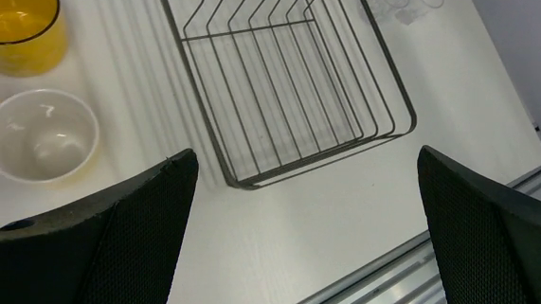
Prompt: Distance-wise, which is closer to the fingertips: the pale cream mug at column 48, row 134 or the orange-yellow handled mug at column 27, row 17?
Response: pale cream mug

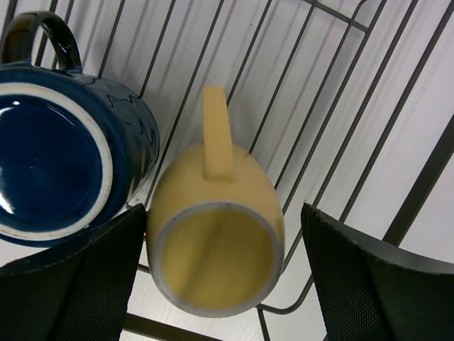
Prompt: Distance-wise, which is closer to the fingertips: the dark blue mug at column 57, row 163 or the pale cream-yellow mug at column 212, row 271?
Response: pale cream-yellow mug

